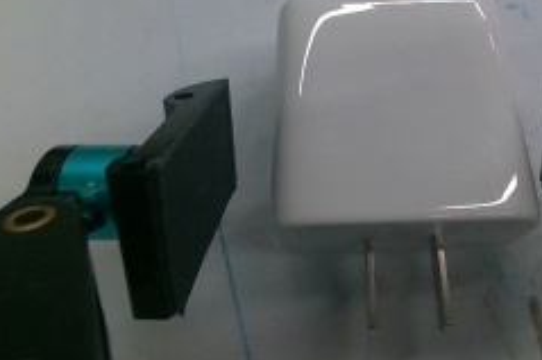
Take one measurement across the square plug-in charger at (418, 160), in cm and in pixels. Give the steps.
Actual size: about 4.4 cm
Endpoints: (275, 160), (527, 160)
Size in pixels = 527 - 275 = 252 px
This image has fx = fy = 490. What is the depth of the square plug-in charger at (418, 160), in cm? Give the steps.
Depth = focal length * actual size / size in pixels = 490 * 4.4 / 252 = 8.6 cm
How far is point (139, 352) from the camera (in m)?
0.10
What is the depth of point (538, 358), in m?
0.10
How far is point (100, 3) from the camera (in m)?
0.14
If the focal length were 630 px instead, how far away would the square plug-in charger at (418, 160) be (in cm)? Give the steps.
Depth = focal length * actual size / size in pixels = 630 * 4.4 / 252 = 11.0 cm
